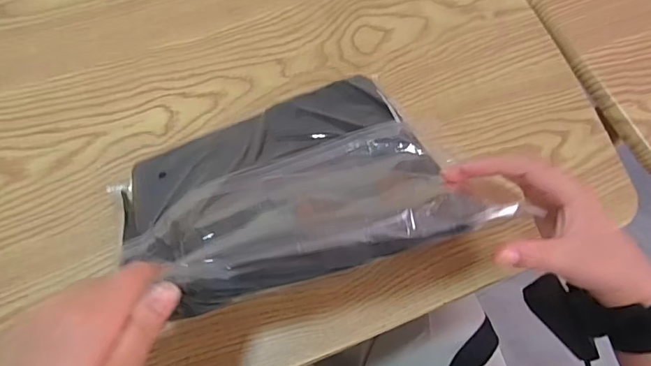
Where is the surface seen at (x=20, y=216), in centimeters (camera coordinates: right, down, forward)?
(-27.9, 3.0, 40.6)

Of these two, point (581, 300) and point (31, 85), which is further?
point (31, 85)

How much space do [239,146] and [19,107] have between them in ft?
0.813

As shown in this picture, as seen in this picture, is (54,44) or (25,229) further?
(54,44)

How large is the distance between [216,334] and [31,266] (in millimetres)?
177

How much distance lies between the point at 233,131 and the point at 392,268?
18.9cm

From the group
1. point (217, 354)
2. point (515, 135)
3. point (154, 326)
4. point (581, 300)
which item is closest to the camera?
point (154, 326)

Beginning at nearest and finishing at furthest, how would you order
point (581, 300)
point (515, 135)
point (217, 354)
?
point (581, 300) < point (217, 354) < point (515, 135)

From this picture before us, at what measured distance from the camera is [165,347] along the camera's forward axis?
370 millimetres

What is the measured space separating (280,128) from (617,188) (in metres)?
0.322

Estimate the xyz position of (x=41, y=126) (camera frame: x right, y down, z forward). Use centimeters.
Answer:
(-28.1, -5.6, 43.9)

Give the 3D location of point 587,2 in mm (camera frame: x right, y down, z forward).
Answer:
(296, -204, 500)

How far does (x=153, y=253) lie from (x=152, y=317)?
92mm

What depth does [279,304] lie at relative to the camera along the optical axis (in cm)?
38.4

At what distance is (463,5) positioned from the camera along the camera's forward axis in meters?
0.508

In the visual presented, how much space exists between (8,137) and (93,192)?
108 millimetres

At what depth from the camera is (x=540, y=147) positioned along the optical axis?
440 millimetres

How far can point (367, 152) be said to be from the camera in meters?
0.355

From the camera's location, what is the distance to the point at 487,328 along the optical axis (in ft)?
1.952

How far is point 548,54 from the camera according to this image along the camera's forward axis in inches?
18.97

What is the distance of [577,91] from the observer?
1.517 ft

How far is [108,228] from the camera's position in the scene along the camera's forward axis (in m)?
0.401

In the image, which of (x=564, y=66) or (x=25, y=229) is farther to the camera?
(x=564, y=66)
